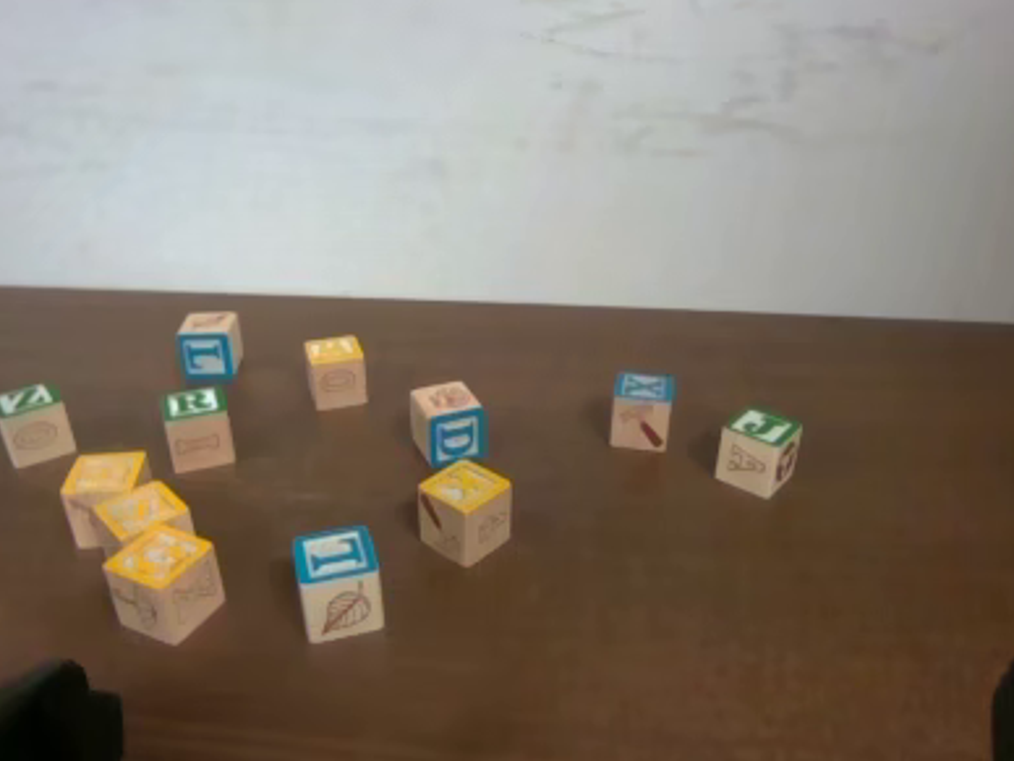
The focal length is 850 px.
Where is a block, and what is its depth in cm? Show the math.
Pixel: (338, 563)
Edges: (330, 533), (349, 635)
Size in the image = sqrt((349 - 330)^2 + (635 - 533)^2) = 104 px
Physical size: about 4.1 cm
Distance from the camera = focal length * physical size / size in the image = 850 * 4.1 / 104 = 33.5 cm
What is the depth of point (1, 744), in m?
0.07
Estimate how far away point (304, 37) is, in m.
0.55
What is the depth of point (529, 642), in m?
0.34
